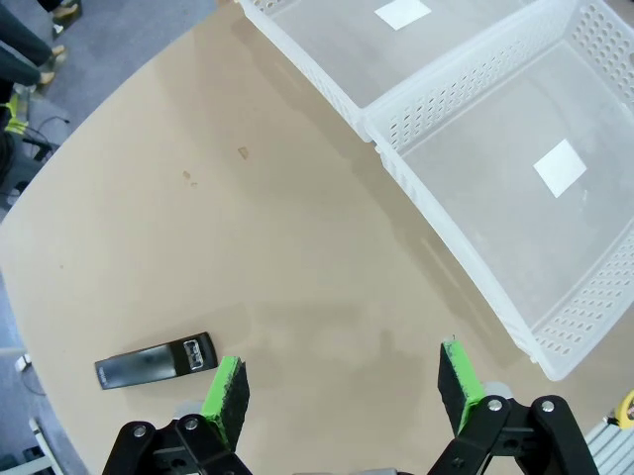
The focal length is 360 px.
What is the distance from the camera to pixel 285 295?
0.298m

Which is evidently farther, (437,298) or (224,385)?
(437,298)

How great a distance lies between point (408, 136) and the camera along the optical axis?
27.7cm

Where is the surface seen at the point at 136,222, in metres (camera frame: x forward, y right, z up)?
(0.324, -0.187, 0.034)

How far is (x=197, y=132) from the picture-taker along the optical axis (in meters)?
0.325

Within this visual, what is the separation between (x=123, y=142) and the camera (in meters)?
0.337

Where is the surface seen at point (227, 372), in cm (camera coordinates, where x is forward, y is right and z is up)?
(12.7, -3.6, -4.4)

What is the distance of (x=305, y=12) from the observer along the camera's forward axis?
323 millimetres

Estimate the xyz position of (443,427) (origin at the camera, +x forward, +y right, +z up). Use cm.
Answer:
(27.0, 10.3, -14.7)

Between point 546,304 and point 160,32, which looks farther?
point 160,32

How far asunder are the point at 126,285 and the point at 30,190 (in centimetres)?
22.5

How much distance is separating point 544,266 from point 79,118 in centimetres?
202.4

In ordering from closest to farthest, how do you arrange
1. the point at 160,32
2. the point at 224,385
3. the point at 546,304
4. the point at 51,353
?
the point at 224,385 → the point at 546,304 → the point at 51,353 → the point at 160,32

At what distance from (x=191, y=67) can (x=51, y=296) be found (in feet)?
1.010

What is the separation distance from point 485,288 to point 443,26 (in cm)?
27.1

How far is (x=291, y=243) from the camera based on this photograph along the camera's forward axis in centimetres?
30.2

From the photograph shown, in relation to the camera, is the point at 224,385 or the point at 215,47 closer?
the point at 224,385

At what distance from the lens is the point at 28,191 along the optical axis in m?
0.355

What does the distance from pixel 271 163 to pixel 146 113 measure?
0.166 m

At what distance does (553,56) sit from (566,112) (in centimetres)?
6.9

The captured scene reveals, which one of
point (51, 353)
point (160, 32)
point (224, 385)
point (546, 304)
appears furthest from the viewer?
point (160, 32)

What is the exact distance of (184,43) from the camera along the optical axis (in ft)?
1.114

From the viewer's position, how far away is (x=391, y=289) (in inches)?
11.35
